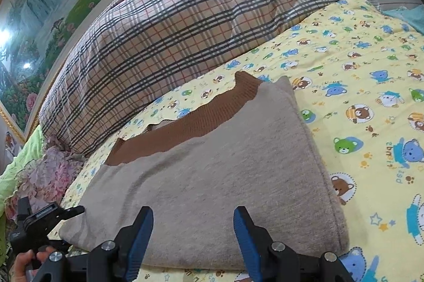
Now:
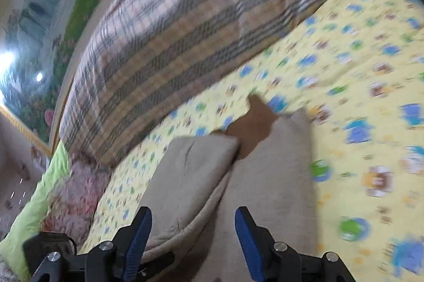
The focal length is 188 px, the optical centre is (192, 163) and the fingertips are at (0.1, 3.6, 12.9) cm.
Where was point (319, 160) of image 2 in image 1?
[303, 110]
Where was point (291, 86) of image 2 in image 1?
[275, 68]
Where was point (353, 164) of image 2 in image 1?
[334, 108]
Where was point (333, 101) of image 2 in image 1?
[312, 74]
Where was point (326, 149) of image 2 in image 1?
[309, 103]
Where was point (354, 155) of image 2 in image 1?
[333, 102]
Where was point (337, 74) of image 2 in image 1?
[316, 59]
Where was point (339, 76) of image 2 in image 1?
[318, 60]
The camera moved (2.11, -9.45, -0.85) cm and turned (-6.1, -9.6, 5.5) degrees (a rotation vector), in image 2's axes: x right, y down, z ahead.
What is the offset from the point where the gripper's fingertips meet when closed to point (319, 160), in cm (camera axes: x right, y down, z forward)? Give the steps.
Same point in image 1: (303, 110)
Lens distortion: too large to triangulate
Depth by eye ≈ 16.8 cm
Right of the camera ≈ 13.6 cm
Down from the camera ≈ -0.4 cm
Offset = (right, down, depth) - fingertips = (13.6, -0.4, 16.8) - (0.1, 3.6, 12.9) = (13.5, -4.0, 3.9) cm
Between the fingers? no
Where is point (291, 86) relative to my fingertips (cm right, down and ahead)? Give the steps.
Same point in image 1: (275, 68)
Lens distortion: too large to triangulate
Depth by eye ≈ 24.8 cm
Right of the camera ≈ 15.5 cm
Down from the camera ≈ -12.2 cm
Offset = (right, down, depth) - fingertips = (15.5, -12.2, 24.8) - (0.1, 3.6, 12.9) = (15.4, -15.8, 11.9) cm
Between the fingers? no
